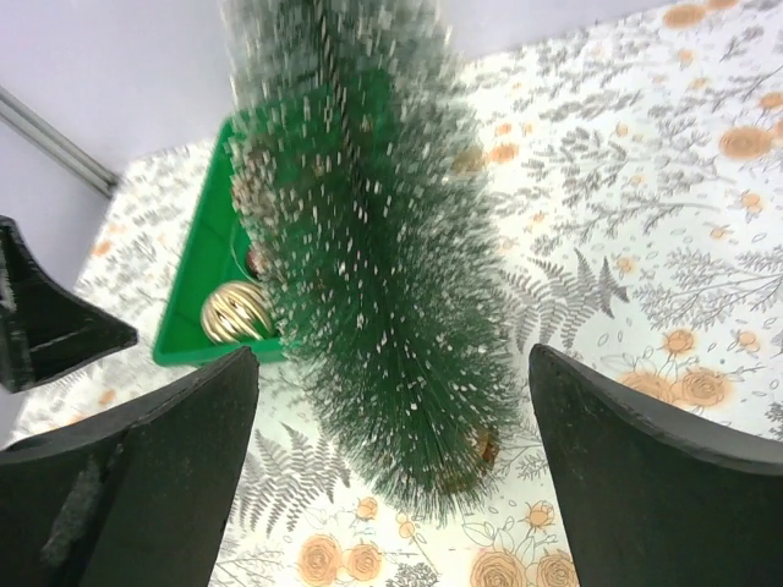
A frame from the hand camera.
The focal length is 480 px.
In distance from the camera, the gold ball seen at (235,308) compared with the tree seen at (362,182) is farther.
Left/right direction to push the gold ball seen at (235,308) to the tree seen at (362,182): right.
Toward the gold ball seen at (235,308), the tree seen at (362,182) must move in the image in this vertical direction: down.
